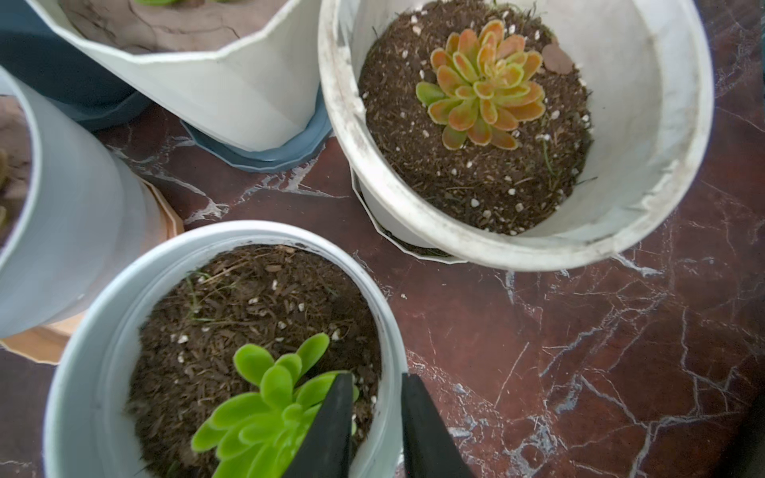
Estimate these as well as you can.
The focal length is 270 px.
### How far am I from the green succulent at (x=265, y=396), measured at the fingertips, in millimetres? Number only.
48

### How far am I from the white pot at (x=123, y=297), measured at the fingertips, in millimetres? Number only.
110

